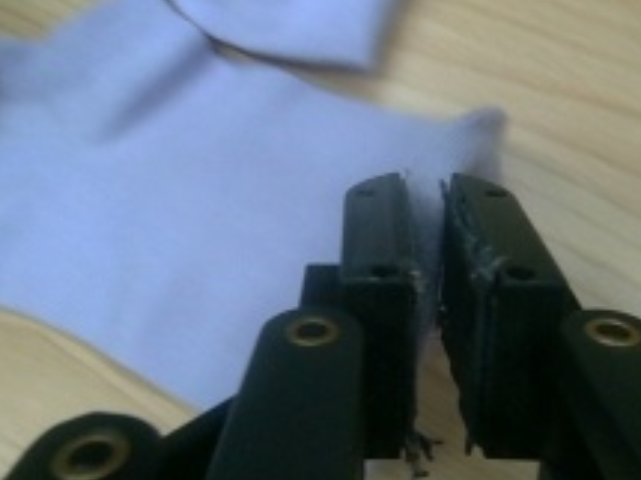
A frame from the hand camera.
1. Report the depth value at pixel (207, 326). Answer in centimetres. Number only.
15
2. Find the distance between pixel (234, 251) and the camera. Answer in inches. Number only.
6
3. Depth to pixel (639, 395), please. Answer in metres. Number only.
0.06
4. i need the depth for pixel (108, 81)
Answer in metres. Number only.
0.17
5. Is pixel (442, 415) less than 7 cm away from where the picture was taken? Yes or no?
No.
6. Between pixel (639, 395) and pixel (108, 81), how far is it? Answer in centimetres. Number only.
15
